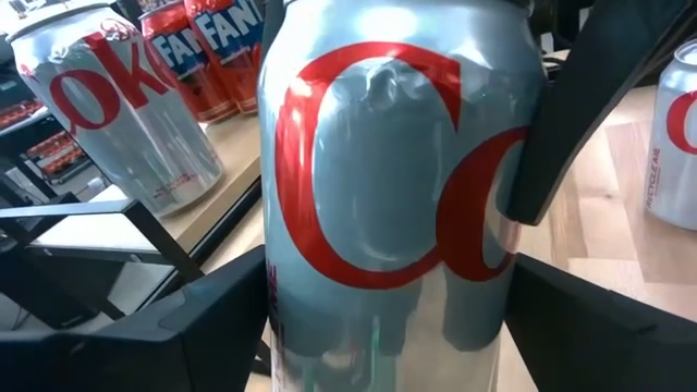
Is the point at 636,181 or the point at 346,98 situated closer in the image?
the point at 346,98

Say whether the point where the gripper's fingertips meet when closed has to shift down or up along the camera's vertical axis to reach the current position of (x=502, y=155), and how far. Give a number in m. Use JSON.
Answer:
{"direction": "up", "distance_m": 0.027}

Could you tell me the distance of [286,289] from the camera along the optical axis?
78 mm

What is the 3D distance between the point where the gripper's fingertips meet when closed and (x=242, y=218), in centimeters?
43.2

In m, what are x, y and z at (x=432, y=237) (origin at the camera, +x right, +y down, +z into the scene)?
(0.016, 0.007, 0.068)

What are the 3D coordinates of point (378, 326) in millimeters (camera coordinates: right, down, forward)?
(6, 27, 74)

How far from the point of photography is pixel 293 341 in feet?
0.27

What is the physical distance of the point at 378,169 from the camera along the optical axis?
63mm

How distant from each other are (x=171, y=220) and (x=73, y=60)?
101 mm

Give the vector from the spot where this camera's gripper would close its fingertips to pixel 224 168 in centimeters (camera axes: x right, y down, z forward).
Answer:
(-10.1, -4.1, 14.4)

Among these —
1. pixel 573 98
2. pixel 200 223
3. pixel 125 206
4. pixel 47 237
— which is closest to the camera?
pixel 573 98

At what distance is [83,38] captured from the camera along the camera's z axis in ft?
0.58

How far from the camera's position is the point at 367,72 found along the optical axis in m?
0.06

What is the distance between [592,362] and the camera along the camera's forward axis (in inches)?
2.64

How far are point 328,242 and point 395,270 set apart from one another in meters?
0.01

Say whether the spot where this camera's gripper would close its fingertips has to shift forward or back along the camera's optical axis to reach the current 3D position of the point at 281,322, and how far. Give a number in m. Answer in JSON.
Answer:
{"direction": "back", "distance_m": 0.027}

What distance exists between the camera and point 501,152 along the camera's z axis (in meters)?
0.06

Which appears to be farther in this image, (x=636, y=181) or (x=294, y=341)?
(x=636, y=181)

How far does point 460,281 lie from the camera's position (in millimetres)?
72

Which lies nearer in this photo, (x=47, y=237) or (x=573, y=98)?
(x=573, y=98)

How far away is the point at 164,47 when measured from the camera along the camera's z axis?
1.146ft

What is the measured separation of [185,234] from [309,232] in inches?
6.63

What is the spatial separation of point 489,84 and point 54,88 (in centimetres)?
21.7

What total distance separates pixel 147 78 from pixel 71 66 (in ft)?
0.11

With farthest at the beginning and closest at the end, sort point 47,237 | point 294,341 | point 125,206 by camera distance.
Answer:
point 47,237
point 125,206
point 294,341

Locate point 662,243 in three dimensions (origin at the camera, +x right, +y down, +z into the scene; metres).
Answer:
(0.224, 0.032, 0.251)
